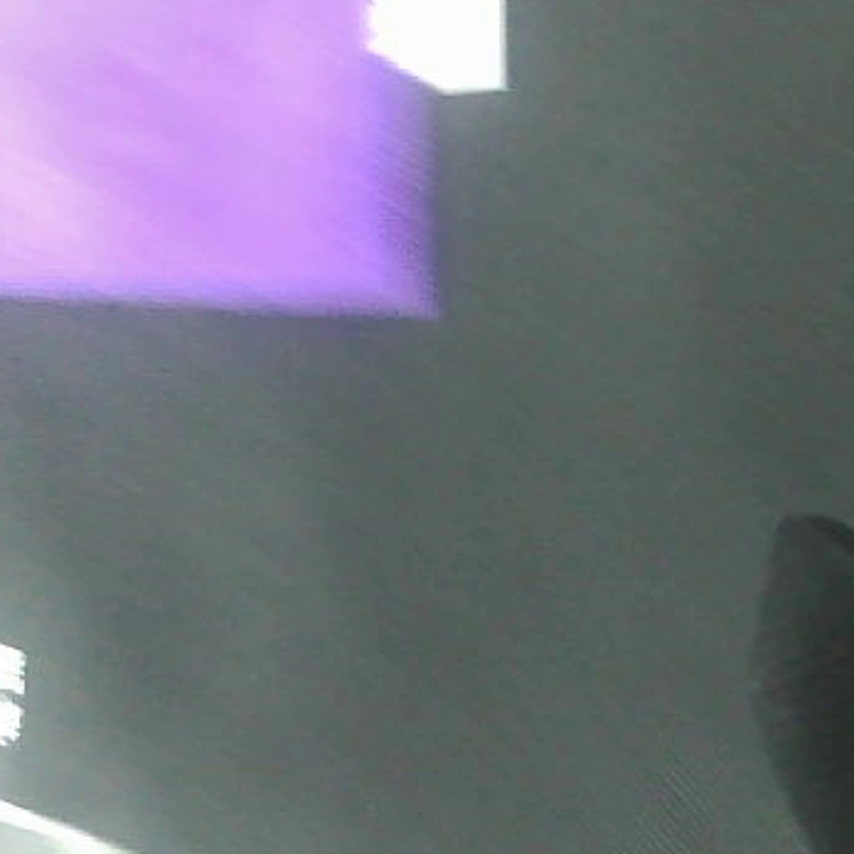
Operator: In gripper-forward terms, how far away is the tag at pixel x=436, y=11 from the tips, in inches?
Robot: The along-axis distance from the fingertips to the tag at pixel x=436, y=11 works out to 7.2 inches.
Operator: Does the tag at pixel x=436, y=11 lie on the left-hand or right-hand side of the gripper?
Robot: To grasp the tag at pixel x=436, y=11, the jaws have to slide right.
